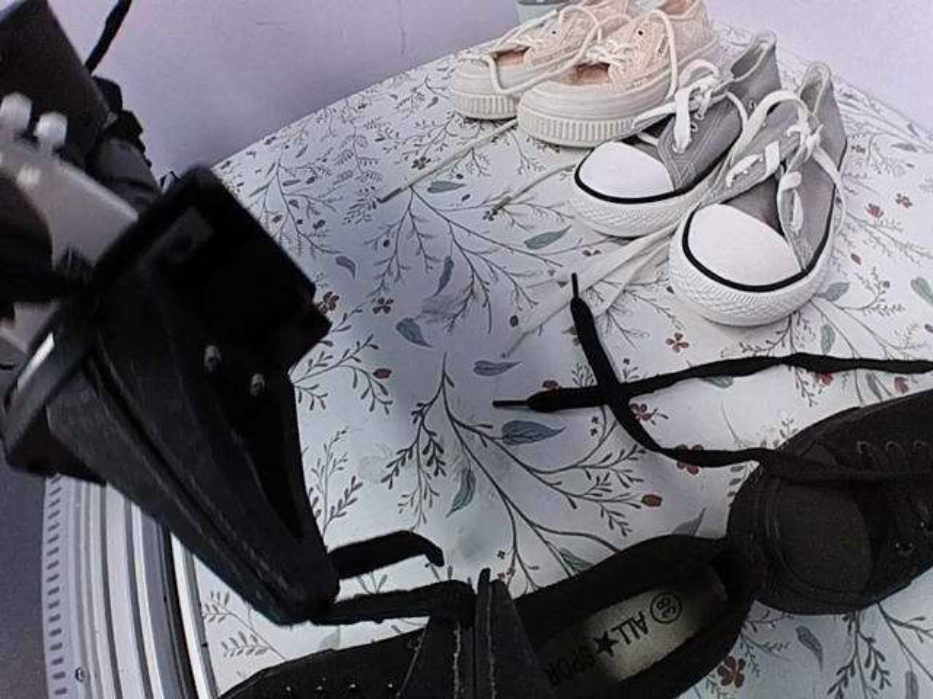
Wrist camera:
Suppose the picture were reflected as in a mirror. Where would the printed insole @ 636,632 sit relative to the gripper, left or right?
left
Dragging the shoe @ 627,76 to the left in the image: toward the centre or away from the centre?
toward the centre
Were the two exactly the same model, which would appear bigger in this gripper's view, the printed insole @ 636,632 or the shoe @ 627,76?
the printed insole
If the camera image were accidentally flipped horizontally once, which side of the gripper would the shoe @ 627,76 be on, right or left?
left
